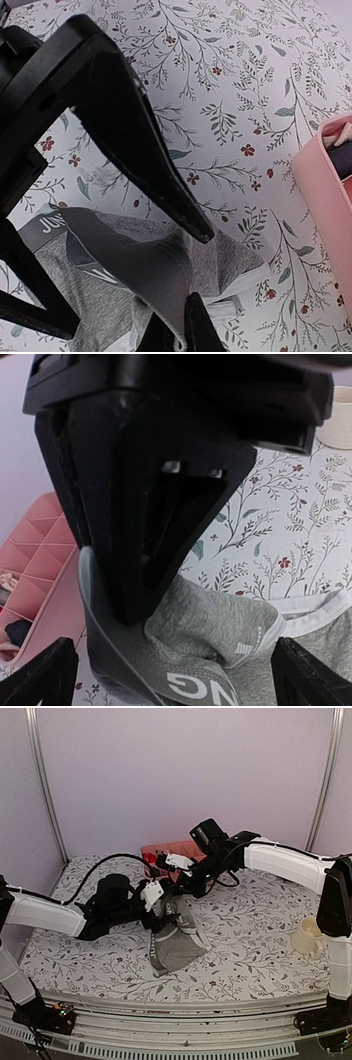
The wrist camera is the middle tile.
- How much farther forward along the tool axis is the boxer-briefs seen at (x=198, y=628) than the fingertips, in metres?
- 0.021 m
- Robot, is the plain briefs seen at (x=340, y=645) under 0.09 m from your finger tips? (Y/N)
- N
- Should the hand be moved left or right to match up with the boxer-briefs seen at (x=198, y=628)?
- right
